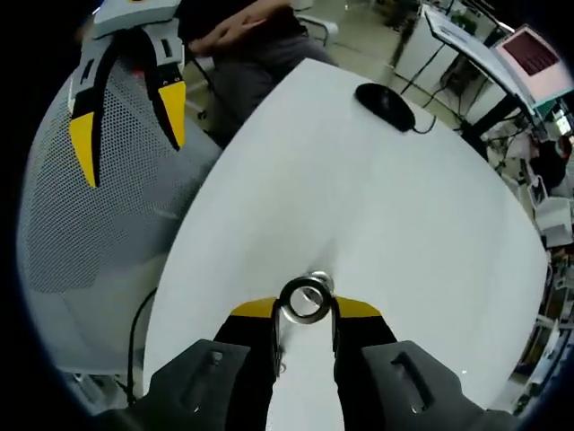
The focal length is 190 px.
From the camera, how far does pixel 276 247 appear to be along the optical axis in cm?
21.9

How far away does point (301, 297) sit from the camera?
0.682 feet

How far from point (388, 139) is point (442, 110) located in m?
1.726

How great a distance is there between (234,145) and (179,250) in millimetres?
163

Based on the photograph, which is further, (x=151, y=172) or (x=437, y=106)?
(x=437, y=106)

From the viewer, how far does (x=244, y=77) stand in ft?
1.761

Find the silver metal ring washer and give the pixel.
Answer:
(303, 299)

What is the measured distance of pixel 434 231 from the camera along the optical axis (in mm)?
225

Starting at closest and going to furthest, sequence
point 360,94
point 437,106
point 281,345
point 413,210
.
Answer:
point 281,345, point 413,210, point 360,94, point 437,106

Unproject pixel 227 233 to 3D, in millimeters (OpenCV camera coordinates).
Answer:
(-86, 22, 221)

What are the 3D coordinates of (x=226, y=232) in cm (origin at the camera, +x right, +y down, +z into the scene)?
(-8.8, 2.0, 22.1)

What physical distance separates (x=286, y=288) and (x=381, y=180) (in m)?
0.191

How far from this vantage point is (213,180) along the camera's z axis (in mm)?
235

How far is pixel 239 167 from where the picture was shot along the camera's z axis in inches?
9.38

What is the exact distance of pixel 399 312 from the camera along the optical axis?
0.669 feet

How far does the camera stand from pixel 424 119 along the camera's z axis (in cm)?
26.4

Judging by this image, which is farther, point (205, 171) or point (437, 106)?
point (437, 106)

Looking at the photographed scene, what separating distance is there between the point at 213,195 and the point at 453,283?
378 mm
